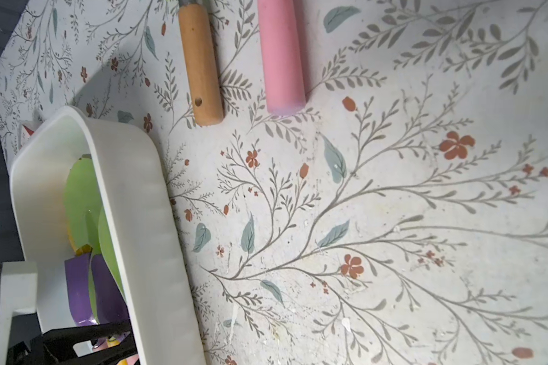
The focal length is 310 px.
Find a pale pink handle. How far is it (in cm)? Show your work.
Location: (280, 44)
Endpoints: (259, 30), (296, 26)
Size in pixels = √((296 − 259)² + (30 − 26)²) = 37 px
Physical size ≈ 2.2 cm
Distance from the camera = focal length × physical size / size in pixels = 310 × 2.2 / 37 = 18.4 cm
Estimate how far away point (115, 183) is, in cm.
25.0
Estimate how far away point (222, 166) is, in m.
0.263
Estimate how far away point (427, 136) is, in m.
0.167
